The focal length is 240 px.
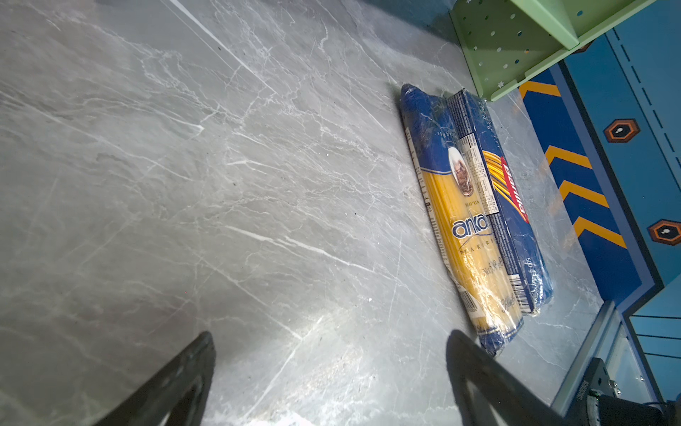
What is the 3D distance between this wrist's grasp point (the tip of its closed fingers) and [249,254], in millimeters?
89

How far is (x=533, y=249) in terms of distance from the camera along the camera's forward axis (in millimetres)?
284

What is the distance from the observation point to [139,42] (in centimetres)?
15.8

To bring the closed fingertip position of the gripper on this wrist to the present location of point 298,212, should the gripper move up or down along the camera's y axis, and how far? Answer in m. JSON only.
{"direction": "up", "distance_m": 0.048}

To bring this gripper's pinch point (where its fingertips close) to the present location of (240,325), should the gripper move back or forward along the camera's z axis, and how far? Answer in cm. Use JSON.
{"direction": "forward", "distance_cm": 5.3}

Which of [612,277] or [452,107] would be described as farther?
[612,277]

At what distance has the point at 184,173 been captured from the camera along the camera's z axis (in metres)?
0.152

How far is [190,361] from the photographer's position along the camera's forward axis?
7.6 cm

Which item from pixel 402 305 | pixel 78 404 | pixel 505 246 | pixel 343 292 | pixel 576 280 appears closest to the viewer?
pixel 78 404

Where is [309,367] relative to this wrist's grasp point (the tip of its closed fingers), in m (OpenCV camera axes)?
(-0.014, 0.050, 0.068)

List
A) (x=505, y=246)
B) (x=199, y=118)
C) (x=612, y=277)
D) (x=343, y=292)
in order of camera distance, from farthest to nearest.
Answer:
(x=612, y=277), (x=505, y=246), (x=343, y=292), (x=199, y=118)

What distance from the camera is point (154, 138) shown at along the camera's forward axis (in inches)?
5.85

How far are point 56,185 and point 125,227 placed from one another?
0.116ft

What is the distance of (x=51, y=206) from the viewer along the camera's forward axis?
118 millimetres

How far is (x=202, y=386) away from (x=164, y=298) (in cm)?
6.9

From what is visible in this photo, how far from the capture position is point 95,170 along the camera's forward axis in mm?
130

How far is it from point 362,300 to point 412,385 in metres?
0.081

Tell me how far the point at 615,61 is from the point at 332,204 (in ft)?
2.236

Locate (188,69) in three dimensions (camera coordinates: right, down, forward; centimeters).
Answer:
(-10.2, -9.3, 17.0)

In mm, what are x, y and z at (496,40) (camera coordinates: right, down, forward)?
(274, -262, 398)

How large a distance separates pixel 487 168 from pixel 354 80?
0.195m

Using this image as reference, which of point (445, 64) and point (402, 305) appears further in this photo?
point (445, 64)

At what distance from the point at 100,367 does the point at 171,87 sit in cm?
15.4

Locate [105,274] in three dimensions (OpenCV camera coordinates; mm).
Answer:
(-116, 32, 122)

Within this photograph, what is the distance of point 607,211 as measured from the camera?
1.671ft

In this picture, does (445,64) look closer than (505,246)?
No

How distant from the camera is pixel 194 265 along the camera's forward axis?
143 millimetres
